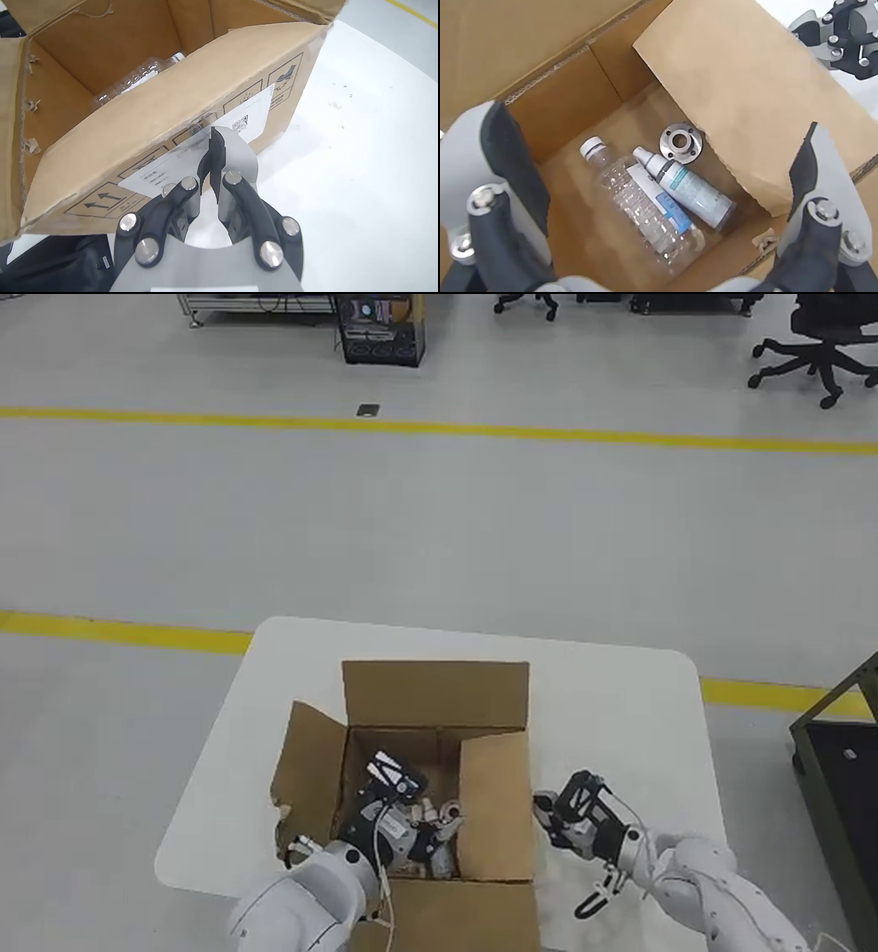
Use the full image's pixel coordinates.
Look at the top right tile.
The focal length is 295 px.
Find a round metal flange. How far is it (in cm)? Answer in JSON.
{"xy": [681, 142], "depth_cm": 36.7}
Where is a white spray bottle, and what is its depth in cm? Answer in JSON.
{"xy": [687, 195], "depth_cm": 32.8}
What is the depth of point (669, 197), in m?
0.342
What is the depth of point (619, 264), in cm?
35.0
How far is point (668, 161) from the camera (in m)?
0.349
